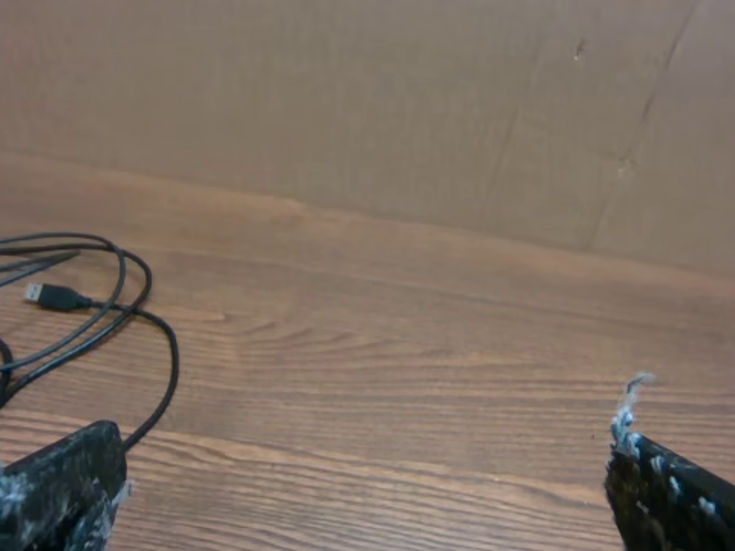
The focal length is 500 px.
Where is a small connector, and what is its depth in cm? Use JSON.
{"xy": [54, 297], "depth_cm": 36.2}
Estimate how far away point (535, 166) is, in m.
0.59
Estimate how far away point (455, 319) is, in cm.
45.2
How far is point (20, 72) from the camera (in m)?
0.56
